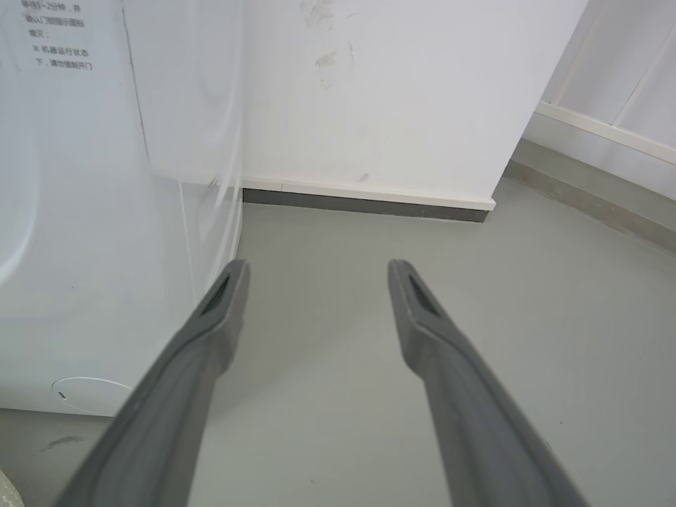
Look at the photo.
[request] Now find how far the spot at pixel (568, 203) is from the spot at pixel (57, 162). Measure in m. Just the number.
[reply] 1.380
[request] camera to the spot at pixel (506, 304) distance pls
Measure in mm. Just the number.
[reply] 786
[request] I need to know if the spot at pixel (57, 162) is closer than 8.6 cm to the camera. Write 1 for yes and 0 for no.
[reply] 0
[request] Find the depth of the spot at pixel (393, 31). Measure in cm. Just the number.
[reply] 70.5
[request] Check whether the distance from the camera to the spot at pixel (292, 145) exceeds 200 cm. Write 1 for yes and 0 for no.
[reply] 0
